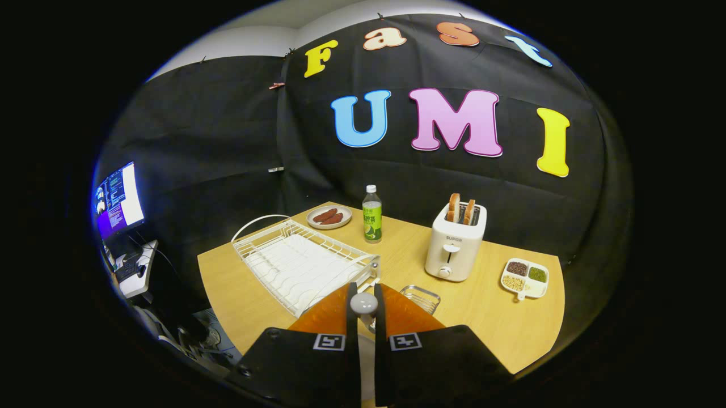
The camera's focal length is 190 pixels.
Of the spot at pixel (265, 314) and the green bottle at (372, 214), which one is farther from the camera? the green bottle at (372, 214)
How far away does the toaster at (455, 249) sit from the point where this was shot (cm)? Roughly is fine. 36 cm
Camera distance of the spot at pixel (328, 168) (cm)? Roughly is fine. 92 cm
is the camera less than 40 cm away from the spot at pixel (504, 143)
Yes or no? no
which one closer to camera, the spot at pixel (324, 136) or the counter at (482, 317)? the counter at (482, 317)
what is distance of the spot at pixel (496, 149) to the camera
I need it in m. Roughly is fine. 0.51 m
